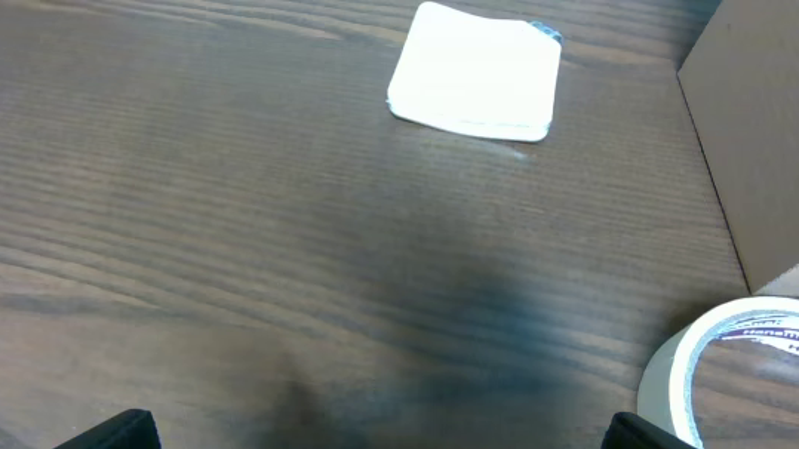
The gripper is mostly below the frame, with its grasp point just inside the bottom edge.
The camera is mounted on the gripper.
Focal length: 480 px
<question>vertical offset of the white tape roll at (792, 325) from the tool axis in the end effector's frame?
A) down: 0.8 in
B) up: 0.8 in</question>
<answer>A</answer>
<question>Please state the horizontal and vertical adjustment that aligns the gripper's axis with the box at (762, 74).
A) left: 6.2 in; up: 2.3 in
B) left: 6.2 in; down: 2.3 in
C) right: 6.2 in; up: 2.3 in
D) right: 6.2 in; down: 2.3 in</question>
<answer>C</answer>
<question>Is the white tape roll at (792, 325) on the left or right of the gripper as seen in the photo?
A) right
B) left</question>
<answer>A</answer>
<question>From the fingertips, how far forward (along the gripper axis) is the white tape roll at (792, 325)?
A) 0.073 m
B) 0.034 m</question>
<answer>A</answer>
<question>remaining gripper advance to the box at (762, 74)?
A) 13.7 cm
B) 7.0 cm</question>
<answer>A</answer>
